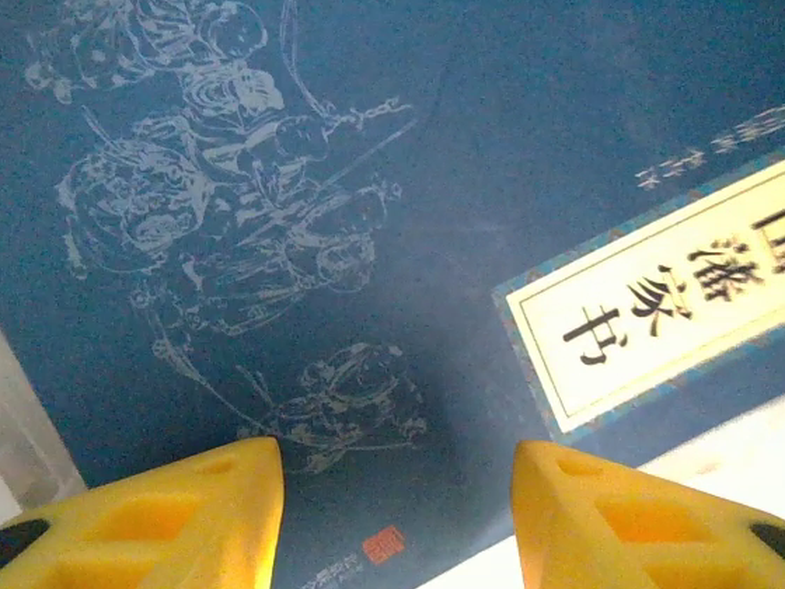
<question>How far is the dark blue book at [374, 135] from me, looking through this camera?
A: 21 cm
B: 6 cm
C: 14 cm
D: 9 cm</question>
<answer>D</answer>
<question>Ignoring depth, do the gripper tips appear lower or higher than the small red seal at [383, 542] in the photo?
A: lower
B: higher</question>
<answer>B</answer>
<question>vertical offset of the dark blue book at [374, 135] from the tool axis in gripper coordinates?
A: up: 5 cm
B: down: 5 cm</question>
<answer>A</answer>
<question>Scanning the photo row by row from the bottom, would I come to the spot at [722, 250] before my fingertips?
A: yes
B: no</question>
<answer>B</answer>
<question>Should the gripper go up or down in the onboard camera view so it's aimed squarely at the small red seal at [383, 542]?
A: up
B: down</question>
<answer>B</answer>
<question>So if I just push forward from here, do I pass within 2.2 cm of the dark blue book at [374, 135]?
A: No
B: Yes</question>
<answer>A</answer>
